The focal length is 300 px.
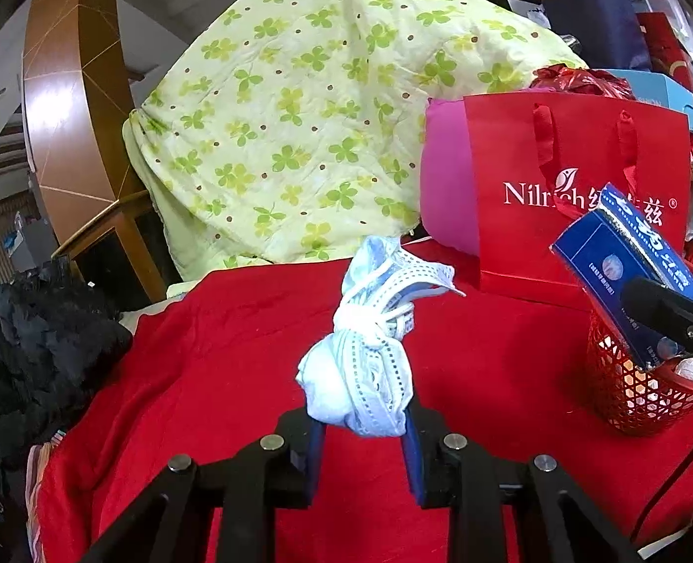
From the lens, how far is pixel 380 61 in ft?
2.297

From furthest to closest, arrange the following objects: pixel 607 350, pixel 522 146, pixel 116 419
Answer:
pixel 116 419 > pixel 522 146 > pixel 607 350

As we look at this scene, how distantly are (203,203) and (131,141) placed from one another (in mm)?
461

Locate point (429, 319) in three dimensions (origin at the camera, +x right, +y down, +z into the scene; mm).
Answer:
(137, 61, 486)

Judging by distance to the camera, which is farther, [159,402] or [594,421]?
[159,402]

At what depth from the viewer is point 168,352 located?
60.6 cm

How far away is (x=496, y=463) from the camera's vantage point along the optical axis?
0.066 m

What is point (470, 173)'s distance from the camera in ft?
1.739

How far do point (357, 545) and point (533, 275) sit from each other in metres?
0.444

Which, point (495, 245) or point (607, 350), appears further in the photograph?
point (495, 245)

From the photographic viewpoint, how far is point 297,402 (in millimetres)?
415

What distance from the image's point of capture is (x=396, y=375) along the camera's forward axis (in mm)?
94

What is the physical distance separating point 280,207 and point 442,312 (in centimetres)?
68.4

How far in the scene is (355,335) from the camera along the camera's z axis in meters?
0.098

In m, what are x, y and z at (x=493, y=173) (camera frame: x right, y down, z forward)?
(0.217, -0.166, 0.397)

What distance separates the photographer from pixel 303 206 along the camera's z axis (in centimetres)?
98.2

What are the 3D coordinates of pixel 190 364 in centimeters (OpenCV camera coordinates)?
(-34.9, 17.7, 59.0)

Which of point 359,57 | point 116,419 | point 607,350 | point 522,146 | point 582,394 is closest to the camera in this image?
point 607,350

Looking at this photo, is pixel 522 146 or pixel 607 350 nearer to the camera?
pixel 607 350

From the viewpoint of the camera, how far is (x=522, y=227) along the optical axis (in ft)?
1.317

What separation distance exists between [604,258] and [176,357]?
73.3 centimetres

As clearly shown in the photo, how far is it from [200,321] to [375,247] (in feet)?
2.175

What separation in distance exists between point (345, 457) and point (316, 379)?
0.917 feet
